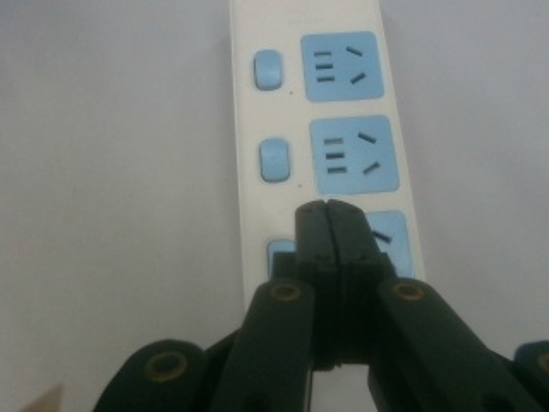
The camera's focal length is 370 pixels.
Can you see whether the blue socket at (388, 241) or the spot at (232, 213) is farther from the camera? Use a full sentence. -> Of the blue socket at (388, 241) and the spot at (232, 213), the camera is farther from the spot at (232, 213).
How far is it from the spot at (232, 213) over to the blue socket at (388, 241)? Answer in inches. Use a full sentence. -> In the real scene, the spot at (232, 213) and the blue socket at (388, 241) are separated by 2.9 inches, point to point.
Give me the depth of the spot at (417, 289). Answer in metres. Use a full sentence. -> In this image, the depth of the spot at (417, 289) is roughly 0.073 metres.
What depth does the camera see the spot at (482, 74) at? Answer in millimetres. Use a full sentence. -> The spot at (482, 74) has a depth from the camera of 192 millimetres.
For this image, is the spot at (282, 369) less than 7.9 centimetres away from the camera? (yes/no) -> Yes
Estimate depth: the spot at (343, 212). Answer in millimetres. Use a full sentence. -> From the lens, the spot at (343, 212) is about 109 millimetres away.
